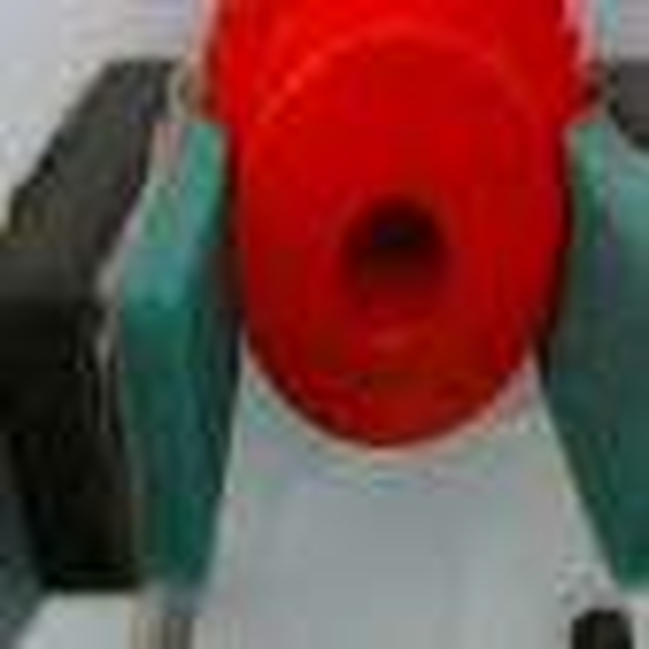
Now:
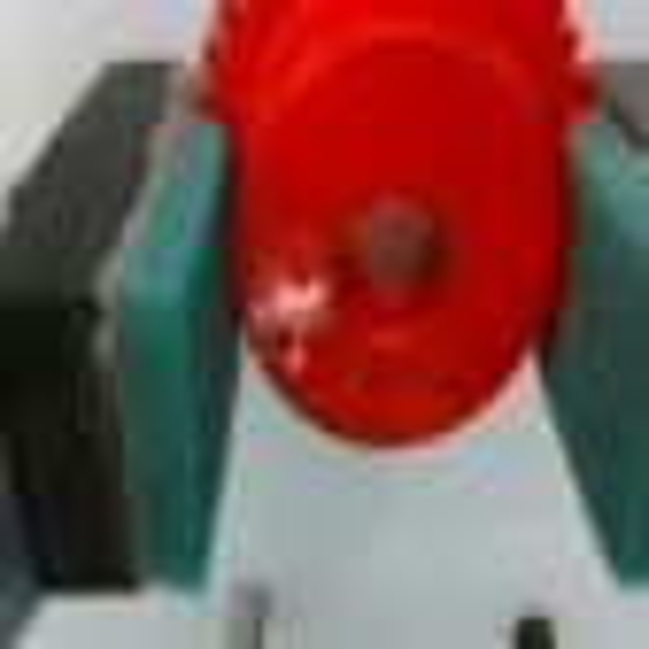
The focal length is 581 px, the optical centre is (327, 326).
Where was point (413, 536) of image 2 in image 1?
[296, 570]
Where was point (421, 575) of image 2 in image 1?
[308, 609]
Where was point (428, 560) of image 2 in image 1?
[315, 595]
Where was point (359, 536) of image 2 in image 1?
[241, 563]
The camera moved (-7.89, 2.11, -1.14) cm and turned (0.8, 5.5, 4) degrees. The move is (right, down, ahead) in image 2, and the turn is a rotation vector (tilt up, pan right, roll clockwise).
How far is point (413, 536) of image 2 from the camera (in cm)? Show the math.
Match in image 1: (296, 570)
Lens distortion: too large to triangulate
Depth by eye ≈ 29.0 cm
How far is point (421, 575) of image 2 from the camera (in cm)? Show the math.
Match in image 1: (308, 609)
Lens distortion: too large to triangulate
Depth by eye ≈ 30.0 cm
